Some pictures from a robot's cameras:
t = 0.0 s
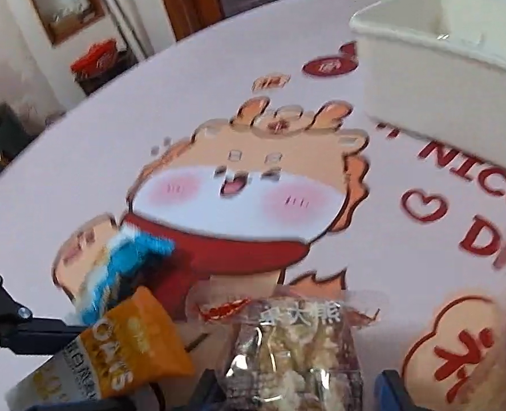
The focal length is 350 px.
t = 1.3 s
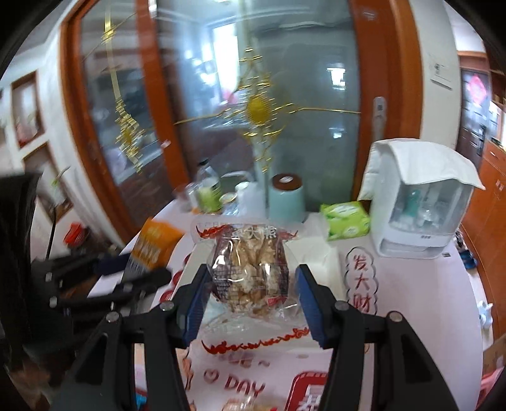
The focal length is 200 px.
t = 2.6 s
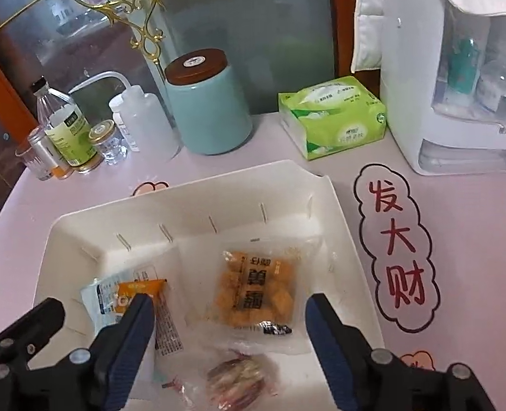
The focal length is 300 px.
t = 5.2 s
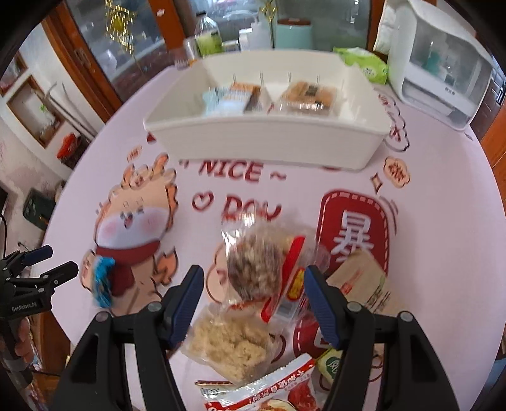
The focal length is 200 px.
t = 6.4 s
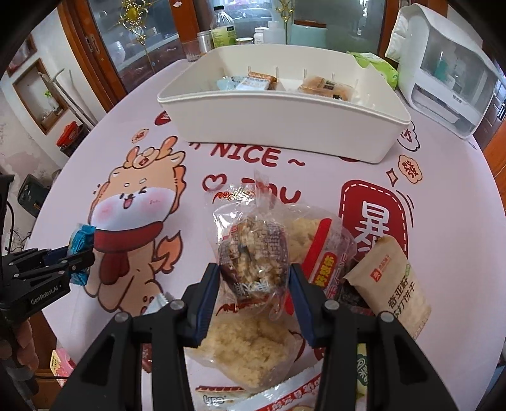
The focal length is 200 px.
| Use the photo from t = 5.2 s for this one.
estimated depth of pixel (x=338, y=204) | 22.3 cm. |
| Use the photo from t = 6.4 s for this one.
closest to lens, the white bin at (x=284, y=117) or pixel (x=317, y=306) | Pixel (x=317, y=306). |
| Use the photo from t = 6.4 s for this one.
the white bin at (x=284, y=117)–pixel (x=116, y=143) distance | 34.4 cm. |
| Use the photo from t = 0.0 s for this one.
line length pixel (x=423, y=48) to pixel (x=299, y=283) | 16.8 cm. |
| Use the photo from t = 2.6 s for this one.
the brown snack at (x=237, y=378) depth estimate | 21.8 cm. |
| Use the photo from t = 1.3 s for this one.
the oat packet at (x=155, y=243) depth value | 15.4 cm. |
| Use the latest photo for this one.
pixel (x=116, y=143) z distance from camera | 30.6 cm. |
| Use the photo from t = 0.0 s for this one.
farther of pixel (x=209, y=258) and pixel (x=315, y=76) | Pixel (x=315, y=76). |
